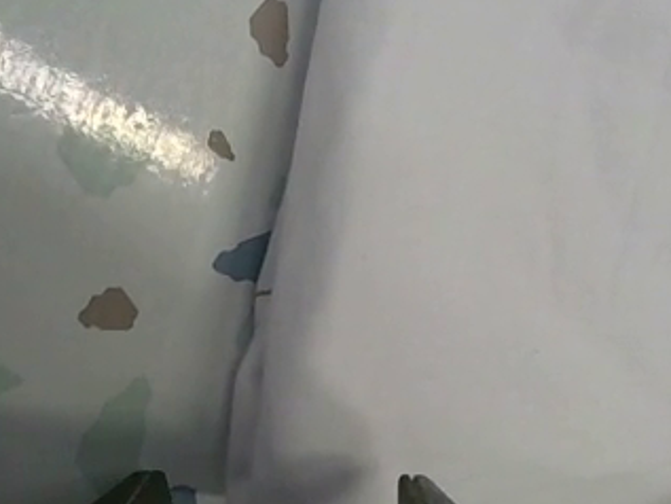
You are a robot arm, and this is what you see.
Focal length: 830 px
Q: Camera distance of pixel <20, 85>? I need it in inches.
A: Roughly 4.8 inches.
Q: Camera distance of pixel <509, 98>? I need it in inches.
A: Roughly 6.5 inches.
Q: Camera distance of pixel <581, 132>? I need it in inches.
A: Roughly 6.9 inches.
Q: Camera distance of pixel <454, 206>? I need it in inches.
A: Roughly 6.4 inches.
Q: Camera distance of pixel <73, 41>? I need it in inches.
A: Roughly 4.9 inches.
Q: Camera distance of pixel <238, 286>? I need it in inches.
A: Roughly 6.0 inches.
